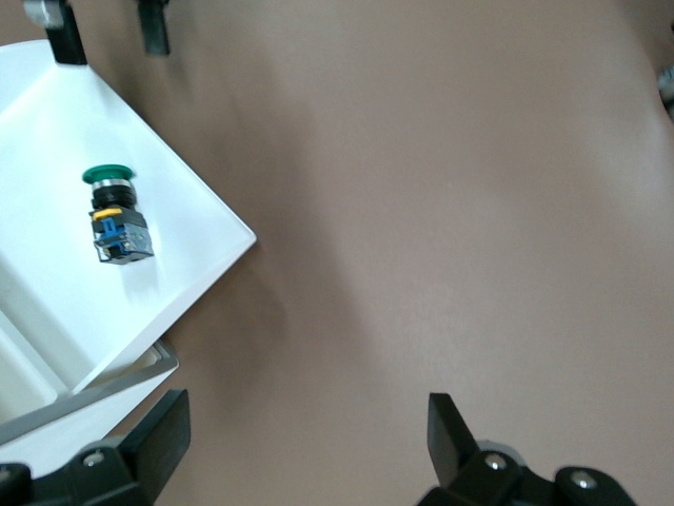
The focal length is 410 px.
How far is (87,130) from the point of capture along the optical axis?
36.3cm

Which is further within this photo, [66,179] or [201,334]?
[201,334]

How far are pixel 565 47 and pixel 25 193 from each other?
0.543 m

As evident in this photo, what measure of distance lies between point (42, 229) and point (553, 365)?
0.493 metres

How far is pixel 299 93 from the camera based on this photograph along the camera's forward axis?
1.430ft

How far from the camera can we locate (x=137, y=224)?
1.103 ft

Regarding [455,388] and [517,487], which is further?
[455,388]

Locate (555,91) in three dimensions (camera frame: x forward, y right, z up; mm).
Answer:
(418, 223, 169)

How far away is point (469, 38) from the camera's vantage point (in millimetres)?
428

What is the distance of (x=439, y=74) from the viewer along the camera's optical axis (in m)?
0.427

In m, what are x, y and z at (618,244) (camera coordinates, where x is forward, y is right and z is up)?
(0.402, 0.278, 0.011)

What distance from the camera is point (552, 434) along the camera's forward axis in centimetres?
39.4

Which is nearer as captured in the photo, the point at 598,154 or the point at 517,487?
the point at 517,487

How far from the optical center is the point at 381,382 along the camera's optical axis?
0.408m

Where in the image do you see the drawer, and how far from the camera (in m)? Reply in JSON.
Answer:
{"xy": [200, 263], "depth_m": 0.347}

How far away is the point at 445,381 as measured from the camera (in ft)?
1.326

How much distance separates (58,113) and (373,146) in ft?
0.974

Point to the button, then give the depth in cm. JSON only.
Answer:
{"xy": [115, 213], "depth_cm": 31.9}

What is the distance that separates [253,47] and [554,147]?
0.336m
